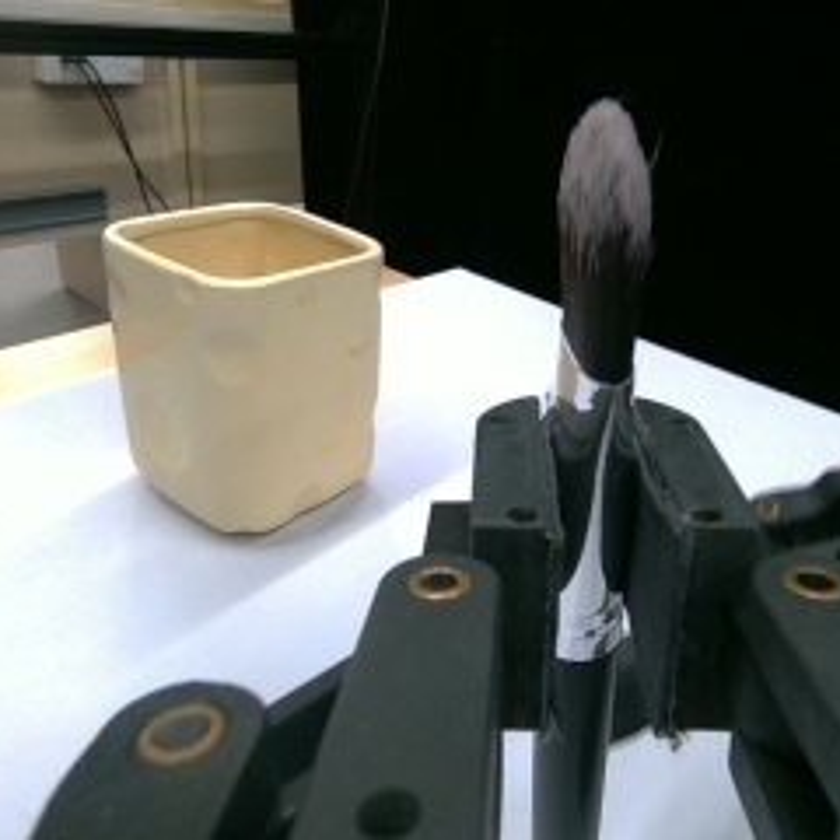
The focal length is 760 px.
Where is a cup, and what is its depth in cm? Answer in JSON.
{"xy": [271, 383], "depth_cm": 26.6}
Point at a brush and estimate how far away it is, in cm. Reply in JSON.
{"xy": [593, 502], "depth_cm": 9.4}
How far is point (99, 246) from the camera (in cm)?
177.4
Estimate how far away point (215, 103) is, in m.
1.450
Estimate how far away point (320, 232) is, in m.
0.310
